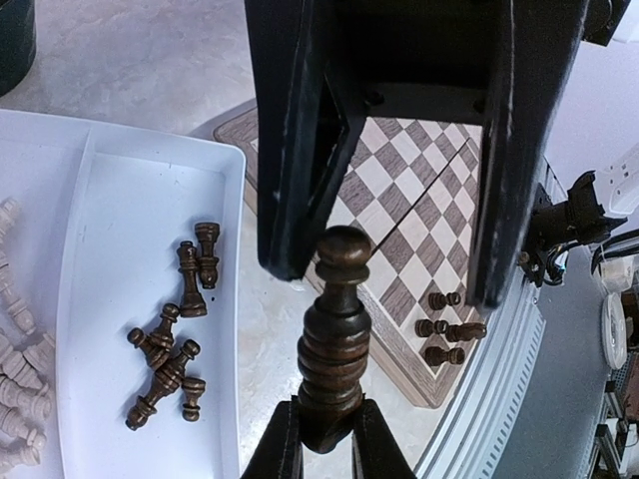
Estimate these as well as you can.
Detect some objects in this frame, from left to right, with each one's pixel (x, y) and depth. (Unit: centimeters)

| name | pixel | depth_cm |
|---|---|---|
| white chess piece | [41, 355] | 14.8 |
| white plastic tray | [138, 193] | 21.4 |
| wooden chessboard | [410, 185] | 31.7 |

